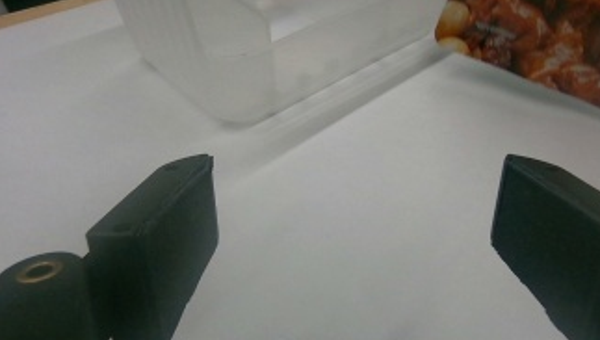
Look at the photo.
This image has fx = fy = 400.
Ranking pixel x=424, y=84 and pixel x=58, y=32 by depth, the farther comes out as pixel x=58, y=32.
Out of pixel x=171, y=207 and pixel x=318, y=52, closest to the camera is pixel x=171, y=207.
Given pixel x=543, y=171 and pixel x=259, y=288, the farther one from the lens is pixel x=259, y=288.
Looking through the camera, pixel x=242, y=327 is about 16 cm away.
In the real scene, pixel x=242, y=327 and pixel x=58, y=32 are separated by 31 cm, point to point.
